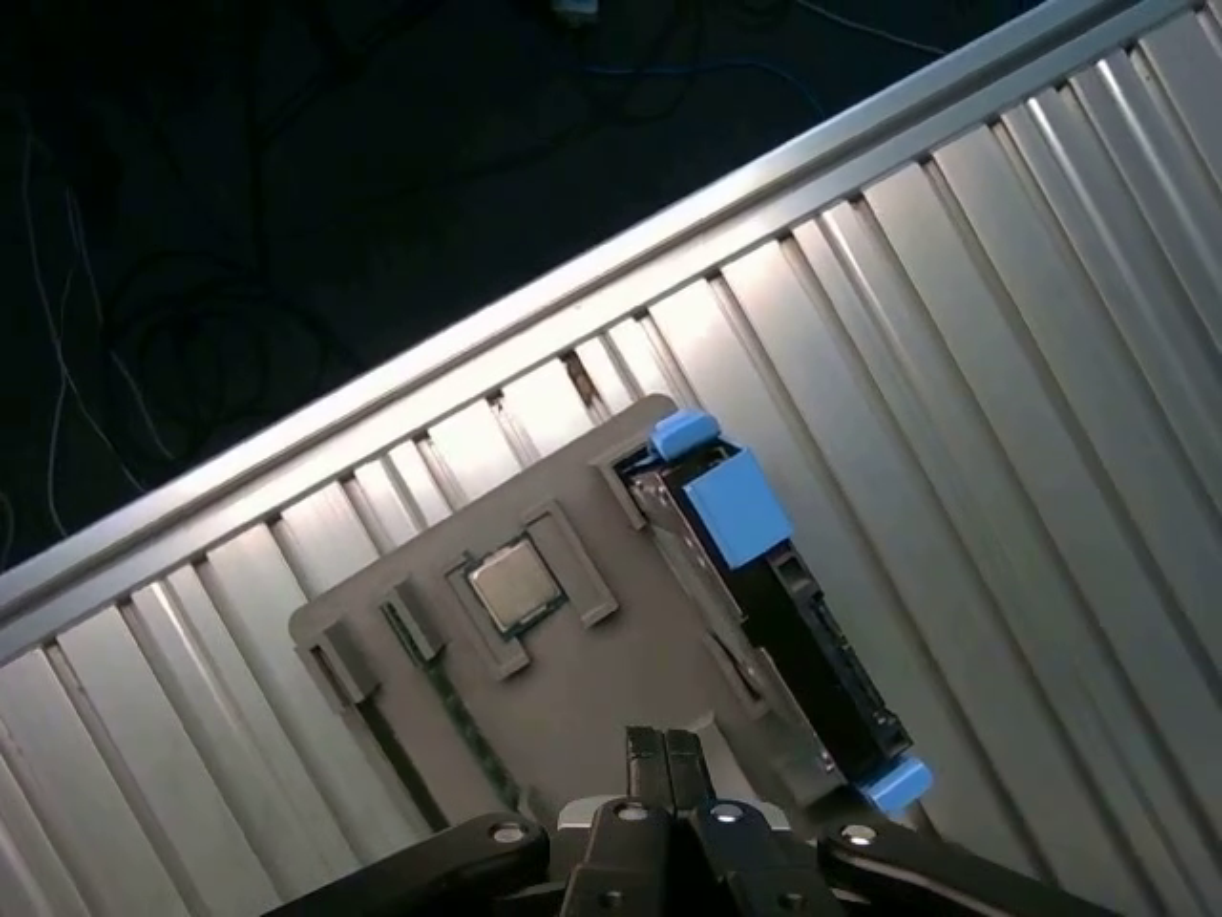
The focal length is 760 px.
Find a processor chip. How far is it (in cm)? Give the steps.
Position in the image: (510, 581)
Endpoints: (494, 554), (535, 618)
Apparent size = √((535 − 494)² + (618 − 554)²) = 76 px
Actual size ≈ 3.5 cm
Distance = focal length × actual size / apparent size = 760 × 3.5 / 76 = 35.0 cm
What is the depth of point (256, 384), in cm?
117.5
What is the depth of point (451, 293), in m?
1.178
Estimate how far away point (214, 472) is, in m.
0.353
